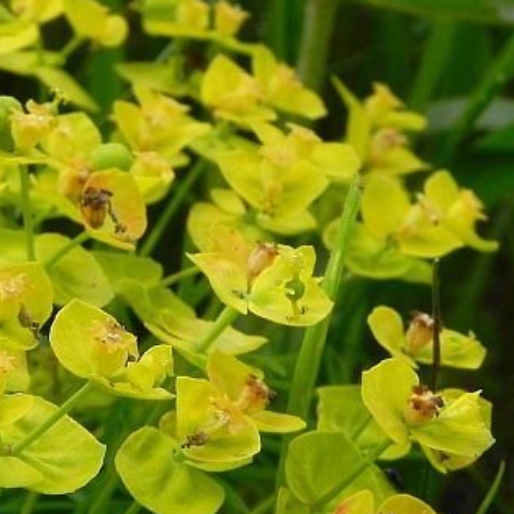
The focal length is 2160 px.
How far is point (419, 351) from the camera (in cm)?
14.3
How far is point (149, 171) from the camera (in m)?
0.147
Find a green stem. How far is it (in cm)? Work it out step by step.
Pixel: (321, 328)
Edge pixels: (285, 449), (357, 174)
Span in pixels = √((357 - 285)² + (449 - 174)²) = 284 px
Actual span ≈ 1.8 cm
Distance = focal length × actual span / span in pixels = 2160 × 1.8 / 284 = 13.7 cm
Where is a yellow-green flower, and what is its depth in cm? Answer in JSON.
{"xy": [266, 279], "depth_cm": 13.1}
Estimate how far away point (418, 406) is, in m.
0.129
